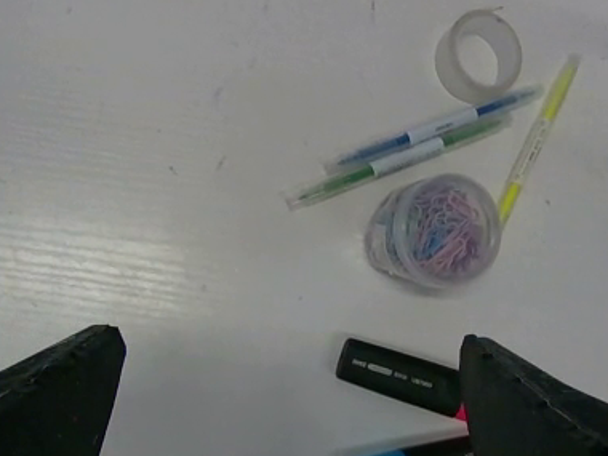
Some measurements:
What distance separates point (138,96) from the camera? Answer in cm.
35.1 cm
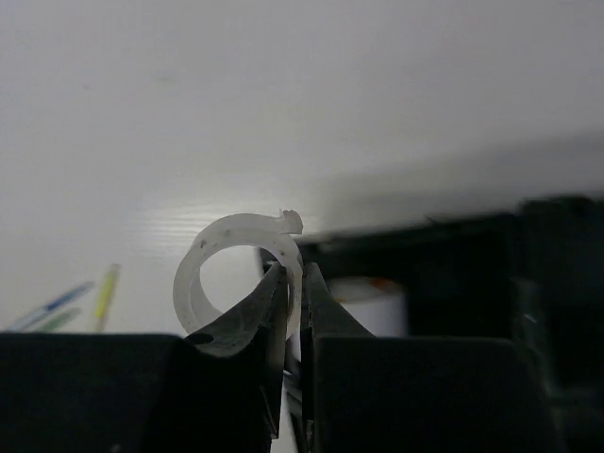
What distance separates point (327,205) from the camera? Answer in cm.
32.0 cm
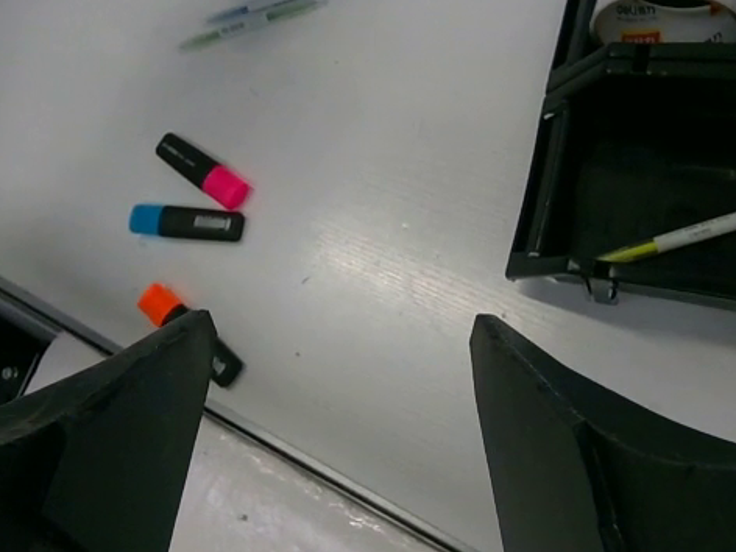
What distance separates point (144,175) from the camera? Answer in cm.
53.3 cm
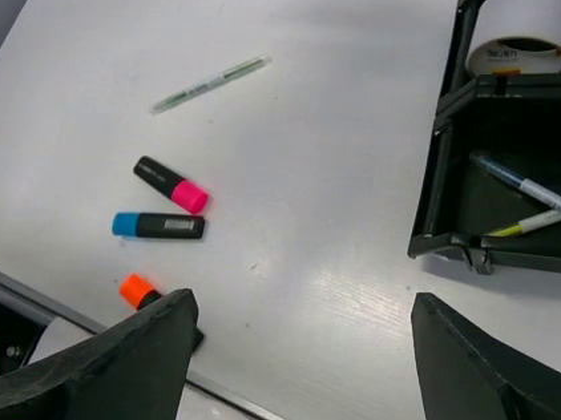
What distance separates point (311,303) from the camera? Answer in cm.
44.8 cm
